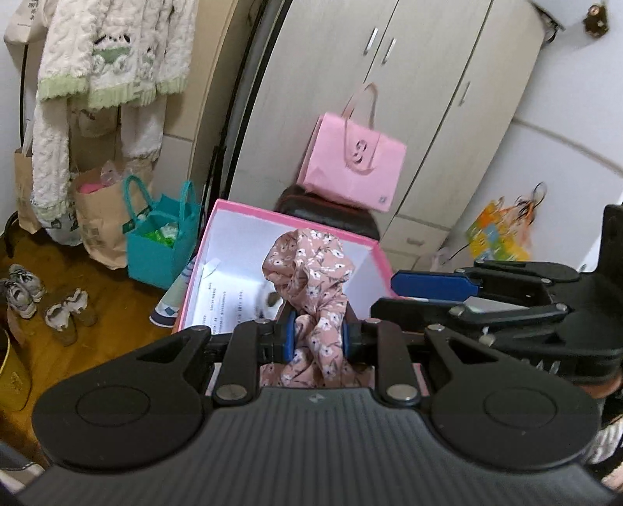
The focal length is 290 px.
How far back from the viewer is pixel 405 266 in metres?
1.393

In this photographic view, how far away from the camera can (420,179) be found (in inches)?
43.91

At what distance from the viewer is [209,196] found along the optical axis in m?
1.055

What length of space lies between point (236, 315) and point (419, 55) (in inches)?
39.14

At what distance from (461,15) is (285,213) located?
0.988 metres

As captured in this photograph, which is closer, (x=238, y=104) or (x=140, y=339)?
(x=140, y=339)

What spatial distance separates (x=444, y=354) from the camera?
7.1 cm

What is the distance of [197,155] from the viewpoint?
3.492 ft

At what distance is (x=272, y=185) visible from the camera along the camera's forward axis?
1048 mm

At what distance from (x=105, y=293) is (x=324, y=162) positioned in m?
0.960

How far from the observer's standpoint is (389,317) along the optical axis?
14.0 cm

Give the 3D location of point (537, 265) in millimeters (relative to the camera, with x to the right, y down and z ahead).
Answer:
(162, 19, 165)

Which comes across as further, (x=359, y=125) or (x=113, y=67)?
(x=359, y=125)

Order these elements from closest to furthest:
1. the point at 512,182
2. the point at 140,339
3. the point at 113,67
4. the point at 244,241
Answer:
1. the point at 244,241
2. the point at 113,67
3. the point at 140,339
4. the point at 512,182

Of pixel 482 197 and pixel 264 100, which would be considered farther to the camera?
pixel 482 197

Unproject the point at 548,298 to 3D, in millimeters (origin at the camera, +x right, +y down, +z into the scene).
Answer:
(134, 34, 124)

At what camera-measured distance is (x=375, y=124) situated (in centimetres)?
95.8

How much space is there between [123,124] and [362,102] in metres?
0.842

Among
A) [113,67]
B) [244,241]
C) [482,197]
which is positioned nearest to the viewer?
[244,241]

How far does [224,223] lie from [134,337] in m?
0.832

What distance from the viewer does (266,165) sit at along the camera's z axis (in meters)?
0.998

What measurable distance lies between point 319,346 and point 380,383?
0.046 metres

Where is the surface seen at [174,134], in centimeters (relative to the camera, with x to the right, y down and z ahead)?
(-54.4, -40.9, 98.0)
